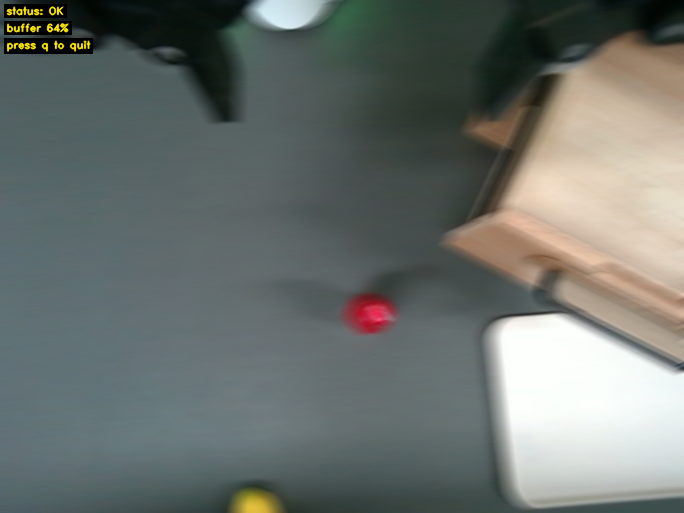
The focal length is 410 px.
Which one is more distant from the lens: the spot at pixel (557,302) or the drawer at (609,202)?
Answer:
The drawer at (609,202).
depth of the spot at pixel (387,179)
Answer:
65.8 centimetres.
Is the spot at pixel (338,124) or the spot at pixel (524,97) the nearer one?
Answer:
The spot at pixel (524,97).
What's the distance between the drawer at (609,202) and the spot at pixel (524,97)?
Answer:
20.7 centimetres.
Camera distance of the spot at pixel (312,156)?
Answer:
66.0 centimetres.
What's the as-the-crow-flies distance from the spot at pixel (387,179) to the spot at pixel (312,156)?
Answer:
12.5 centimetres.
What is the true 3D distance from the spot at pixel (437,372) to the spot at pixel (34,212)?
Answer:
66.9 centimetres.
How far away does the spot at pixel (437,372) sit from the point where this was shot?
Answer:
61.6 centimetres.
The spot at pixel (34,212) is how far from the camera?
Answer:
63.6 centimetres.
